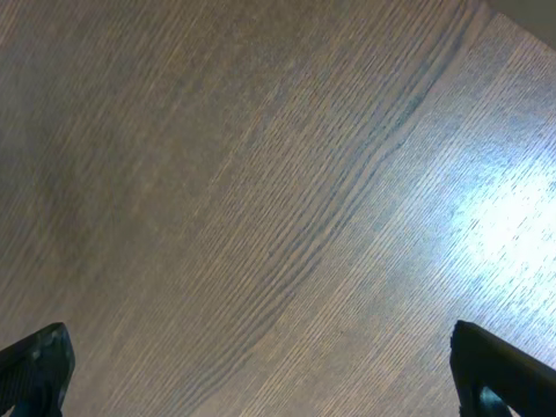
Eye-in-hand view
Please tell me the depth of pixel (138, 247) as seen from the camera. Reply in plain English.
The camera is 27 centimeters from pixel (138, 247).

How far from the camera would you say pixel (165, 192) is? Reply in plain English.
It's roughly 27 centimeters from the lens.

How distant is pixel (138, 247) from pixel (103, 48)? Reply in plain English.
Straight line: 15 centimeters.

Looking at this photo, what's the depth of pixel (472, 243)? Reply in plain English.
The camera is 28 centimeters from pixel (472, 243).

How much distance lies between pixel (502, 39) and pixel (293, 212), point to point? Reply in plain English.
That's roughly 18 centimeters.

How far does the camera sit from pixel (103, 48)? Reply in plain English.
26 centimeters or so.

Please verify whether the lens is less than 10 centimeters from pixel (336, 351).
no

